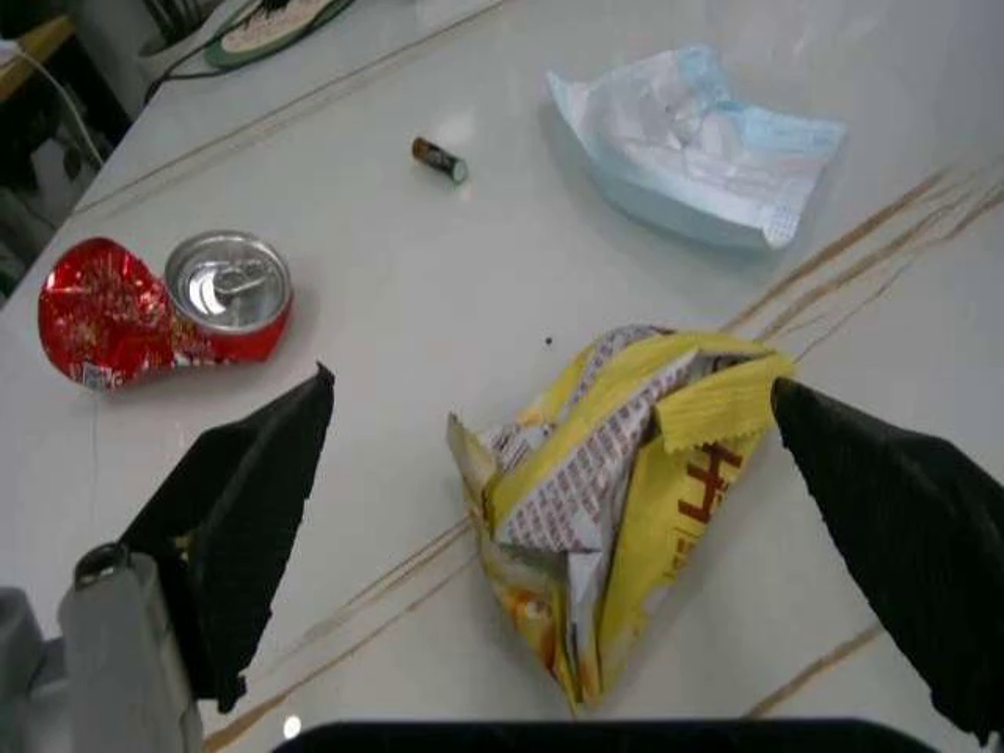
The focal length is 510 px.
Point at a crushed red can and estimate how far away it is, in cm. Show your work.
Location: (116, 325)
Edges: (40, 318), (290, 302)
Span in pixels = sqrt((290 - 40)^2 + (318 - 302)^2) = 251 px
Real span: about 12.1 cm
Depth = focal length * real span / span in pixels = 510 * 12.1 / 251 = 24.6 cm
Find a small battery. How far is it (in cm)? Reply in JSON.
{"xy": [427, 152], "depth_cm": 28.4}
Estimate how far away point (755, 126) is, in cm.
22.5
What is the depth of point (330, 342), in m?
0.237
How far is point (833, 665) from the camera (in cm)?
12.1
